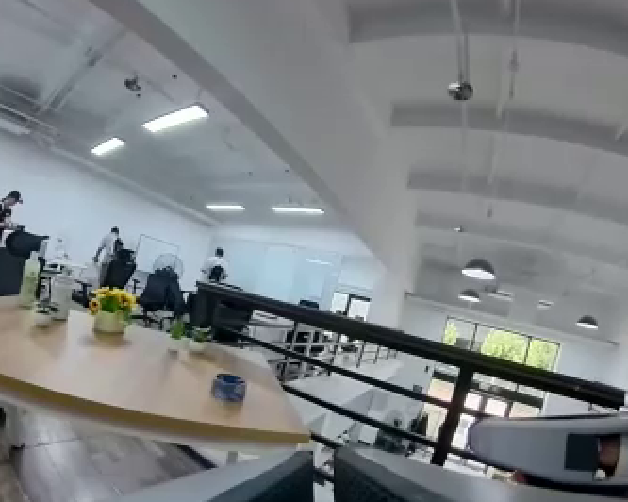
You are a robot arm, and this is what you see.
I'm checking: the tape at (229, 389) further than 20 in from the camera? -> yes
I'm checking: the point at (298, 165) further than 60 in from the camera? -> yes
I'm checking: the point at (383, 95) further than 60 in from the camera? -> yes
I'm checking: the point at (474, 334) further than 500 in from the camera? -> no
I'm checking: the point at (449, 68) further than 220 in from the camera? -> no
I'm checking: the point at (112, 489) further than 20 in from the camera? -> yes
